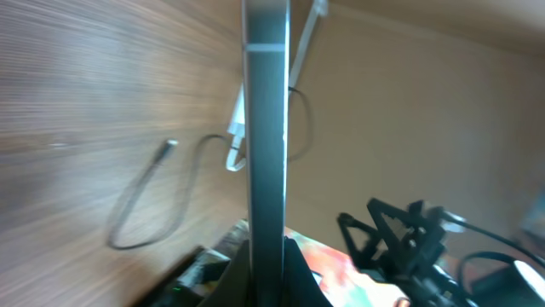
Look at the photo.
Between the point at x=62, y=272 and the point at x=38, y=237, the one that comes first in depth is the point at x=38, y=237.
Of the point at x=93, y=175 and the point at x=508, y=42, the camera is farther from the point at x=508, y=42.
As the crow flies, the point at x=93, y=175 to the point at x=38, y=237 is seventy-five millimetres.
